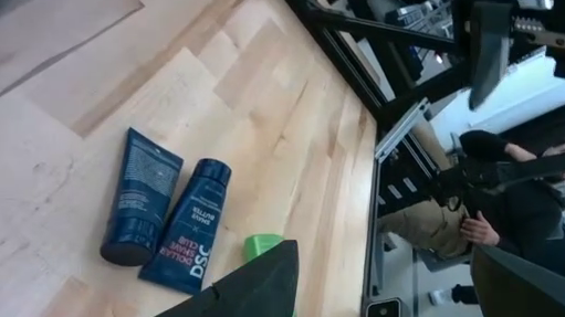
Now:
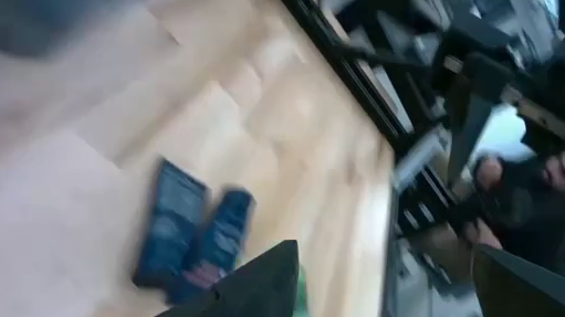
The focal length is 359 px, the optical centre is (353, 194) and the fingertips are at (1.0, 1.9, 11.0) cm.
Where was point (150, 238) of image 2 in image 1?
[120, 212]
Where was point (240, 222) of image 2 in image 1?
[218, 196]
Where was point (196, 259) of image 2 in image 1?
[171, 233]
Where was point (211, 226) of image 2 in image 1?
[187, 200]
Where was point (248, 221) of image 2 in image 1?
[226, 195]
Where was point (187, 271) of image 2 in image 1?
[162, 245]
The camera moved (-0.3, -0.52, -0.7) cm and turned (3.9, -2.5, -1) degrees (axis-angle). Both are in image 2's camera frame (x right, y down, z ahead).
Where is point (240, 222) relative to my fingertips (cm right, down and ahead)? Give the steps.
Same point in image 1: (218, 196)
Lens distortion: small
Without the rotation = (218, 196) rotated by (-3.9, 2.5, 1) degrees = (235, 218)
Parallax in x = 235 - 240 = -5 px, too small to triangulate
Depth: about 29.0 cm
Right of the camera = (x - centre x) * depth / focal length = (240 - 353) * 29.0 / 359 = -9.1 cm
Down from the camera = (y - centre y) * depth / focal length = (222 - 194) * 29.0 / 359 = 2.3 cm
Offset = (right, down, depth) - fingertips = (-9.1, 2.3, 29.0) - (1.0, 1.9, 11.0) = (-10.1, 0.4, 18.0) cm
Between the fingers? no
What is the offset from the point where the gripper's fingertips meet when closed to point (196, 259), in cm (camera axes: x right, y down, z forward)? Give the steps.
Same point in image 1: (171, 233)
Lens distortion: small
Without the rotation = (171, 233) rotated by (-3.9, 2.5, 1) degrees = (188, 254)
Parallax in x = 188 - 196 = -8 px, too small to triangulate
Depth: about 26.0 cm
Right of the camera = (x - centre x) * depth / focal length = (196 - 353) * 26.0 / 359 = -11.4 cm
Down from the camera = (y - centre y) * depth / focal length = (259 - 194) * 26.0 / 359 = 4.7 cm
Offset = (right, down, depth) - fingertips = (-11.4, 4.7, 26.0) - (1.0, 1.9, 11.0) = (-12.4, 2.8, 15.0) cm
Between the fingers? no
